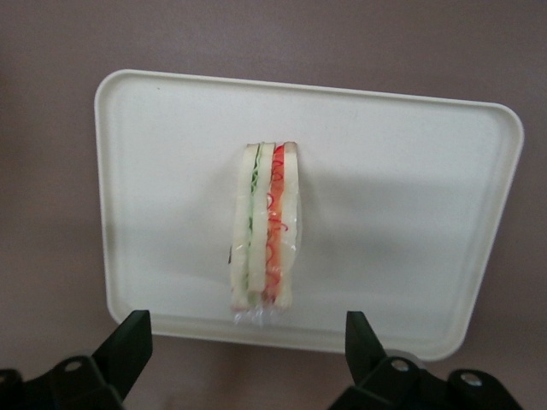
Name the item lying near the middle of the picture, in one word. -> Sandwich
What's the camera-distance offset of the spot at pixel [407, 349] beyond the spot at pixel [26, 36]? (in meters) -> ~0.071m
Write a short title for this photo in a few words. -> Wrapped sandwich on a white tray
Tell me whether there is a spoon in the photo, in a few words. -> No, no spoon is visible.
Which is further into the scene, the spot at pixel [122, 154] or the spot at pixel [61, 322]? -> the spot at pixel [61, 322]
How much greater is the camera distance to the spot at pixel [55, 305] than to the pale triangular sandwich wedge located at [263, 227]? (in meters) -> ~0.111m
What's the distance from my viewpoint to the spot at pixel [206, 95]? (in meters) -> ~0.297m
